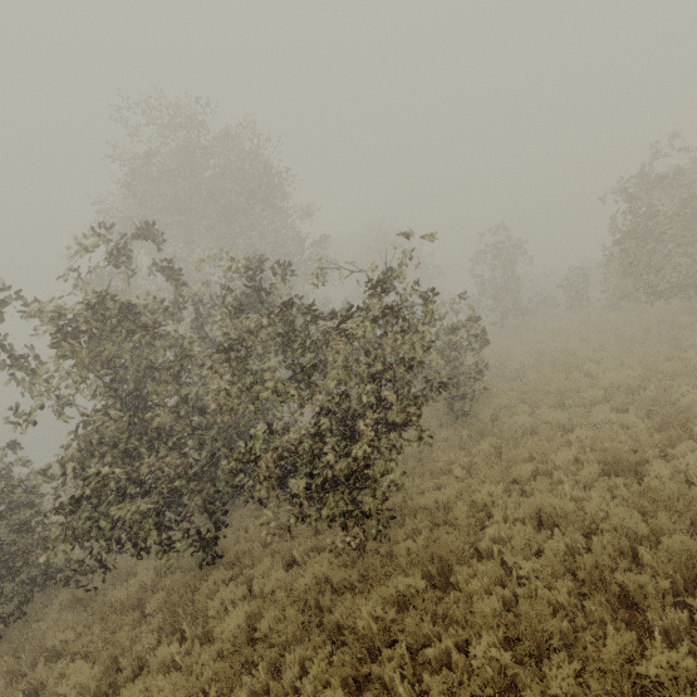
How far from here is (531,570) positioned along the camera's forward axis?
573cm

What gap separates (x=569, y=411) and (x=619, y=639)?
749 centimetres

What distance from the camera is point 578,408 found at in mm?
10578

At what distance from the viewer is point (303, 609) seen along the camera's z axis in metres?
7.08

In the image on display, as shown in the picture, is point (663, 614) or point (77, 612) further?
point (77, 612)

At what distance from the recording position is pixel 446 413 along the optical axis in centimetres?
1286

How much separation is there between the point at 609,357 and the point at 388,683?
13425mm

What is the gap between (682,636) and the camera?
4.33 metres

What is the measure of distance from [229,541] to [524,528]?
6.57m

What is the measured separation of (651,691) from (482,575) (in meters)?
2.23

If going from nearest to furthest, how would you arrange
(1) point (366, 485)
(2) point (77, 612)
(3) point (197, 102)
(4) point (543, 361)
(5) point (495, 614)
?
(5) point (495, 614) < (1) point (366, 485) < (2) point (77, 612) < (4) point (543, 361) < (3) point (197, 102)

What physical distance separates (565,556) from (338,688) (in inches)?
137

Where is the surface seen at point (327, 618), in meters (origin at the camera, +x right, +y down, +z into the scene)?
(-0.30, 4.04, 6.21)

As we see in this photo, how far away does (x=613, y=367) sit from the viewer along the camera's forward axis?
1240 cm

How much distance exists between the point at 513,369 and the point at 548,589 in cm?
1157

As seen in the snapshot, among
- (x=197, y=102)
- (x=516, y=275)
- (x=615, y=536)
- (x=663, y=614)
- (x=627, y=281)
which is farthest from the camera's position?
(x=516, y=275)

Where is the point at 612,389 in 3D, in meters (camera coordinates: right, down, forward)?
(7.34, 1.14, 10.84)

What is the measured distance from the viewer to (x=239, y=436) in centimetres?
1029

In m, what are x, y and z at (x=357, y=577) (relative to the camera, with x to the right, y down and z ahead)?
(0.16, 3.73, 6.72)

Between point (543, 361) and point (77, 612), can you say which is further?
point (543, 361)

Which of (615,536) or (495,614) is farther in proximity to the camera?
(615,536)

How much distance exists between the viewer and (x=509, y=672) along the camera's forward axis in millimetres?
4549

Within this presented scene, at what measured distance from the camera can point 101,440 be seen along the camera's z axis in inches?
314
